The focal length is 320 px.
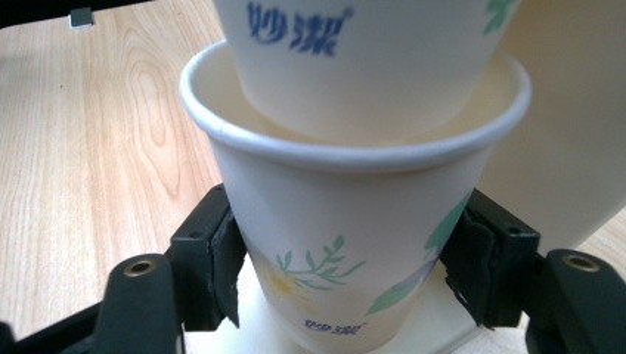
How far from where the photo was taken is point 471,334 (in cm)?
11.8

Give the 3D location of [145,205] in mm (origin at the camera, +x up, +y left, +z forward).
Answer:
(-15, 90, 172)

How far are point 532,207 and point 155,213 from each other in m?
0.17

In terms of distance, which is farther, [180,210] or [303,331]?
[180,210]

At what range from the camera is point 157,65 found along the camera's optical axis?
27.1cm

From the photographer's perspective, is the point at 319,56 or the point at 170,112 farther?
the point at 170,112

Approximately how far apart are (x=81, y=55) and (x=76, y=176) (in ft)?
0.53

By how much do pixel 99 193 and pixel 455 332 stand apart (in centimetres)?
18.8

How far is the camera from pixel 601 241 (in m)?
0.15

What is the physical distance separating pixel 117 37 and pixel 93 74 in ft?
0.22

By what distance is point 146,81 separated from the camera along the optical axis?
0.832 feet

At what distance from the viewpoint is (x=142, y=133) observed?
8.34 inches

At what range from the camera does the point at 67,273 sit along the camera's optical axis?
14.7 cm

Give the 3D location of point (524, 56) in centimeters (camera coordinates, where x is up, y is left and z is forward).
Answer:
(2.9, -5.1, 7.6)

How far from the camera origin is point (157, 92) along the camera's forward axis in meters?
0.24

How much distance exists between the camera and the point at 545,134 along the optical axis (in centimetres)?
8.3

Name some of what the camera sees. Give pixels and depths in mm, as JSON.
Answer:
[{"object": "lowest paper cup", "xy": [355, 236], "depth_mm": 55}]

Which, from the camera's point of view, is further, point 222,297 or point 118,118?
point 118,118
